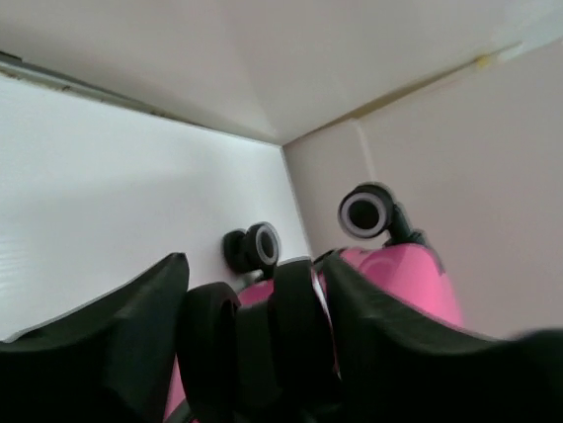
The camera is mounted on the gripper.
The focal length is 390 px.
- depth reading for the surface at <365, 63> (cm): 49.4
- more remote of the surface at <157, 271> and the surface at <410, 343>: surface at <157, 271>
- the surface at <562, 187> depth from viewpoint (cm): 59.9
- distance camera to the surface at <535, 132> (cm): 60.9
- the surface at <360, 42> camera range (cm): 42.8
